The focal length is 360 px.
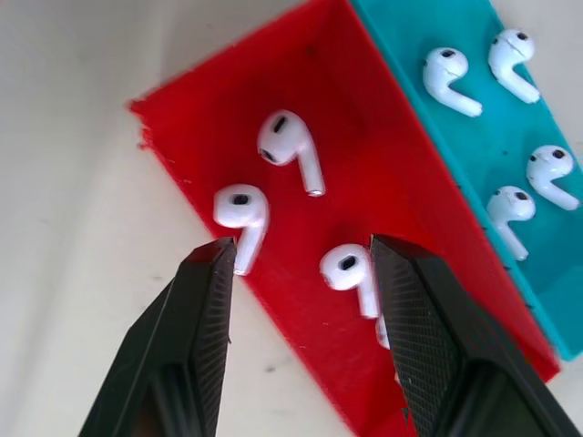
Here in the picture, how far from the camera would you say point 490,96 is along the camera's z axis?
190 mm

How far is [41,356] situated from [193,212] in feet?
0.290

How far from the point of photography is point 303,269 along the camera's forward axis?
166 mm

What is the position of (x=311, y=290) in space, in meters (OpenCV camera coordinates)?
(0.011, 0.033, 0.166)

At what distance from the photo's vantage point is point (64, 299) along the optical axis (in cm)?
15.2

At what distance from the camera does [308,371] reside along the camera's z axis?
0.553 ft

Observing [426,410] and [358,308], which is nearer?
[426,410]

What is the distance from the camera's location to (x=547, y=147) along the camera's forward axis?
0.190 metres

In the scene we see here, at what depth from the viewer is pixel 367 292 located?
0.164 meters

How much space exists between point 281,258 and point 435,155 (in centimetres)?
7.9

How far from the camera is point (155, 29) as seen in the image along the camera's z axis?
151 mm

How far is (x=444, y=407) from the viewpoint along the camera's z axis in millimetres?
63

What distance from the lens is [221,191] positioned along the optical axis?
0.150 meters

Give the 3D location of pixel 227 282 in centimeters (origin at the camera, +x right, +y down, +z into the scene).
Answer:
(-1.5, 1.6, 8.9)

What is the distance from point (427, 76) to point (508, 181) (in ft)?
0.241

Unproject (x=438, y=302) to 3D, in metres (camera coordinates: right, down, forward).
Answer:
(0.027, 0.015, 0.064)

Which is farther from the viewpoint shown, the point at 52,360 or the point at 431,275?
the point at 52,360

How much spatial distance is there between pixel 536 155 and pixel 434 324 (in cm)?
17.3

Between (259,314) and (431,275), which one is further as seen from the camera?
(259,314)

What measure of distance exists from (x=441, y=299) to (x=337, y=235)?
105 millimetres

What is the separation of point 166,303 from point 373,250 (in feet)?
0.197
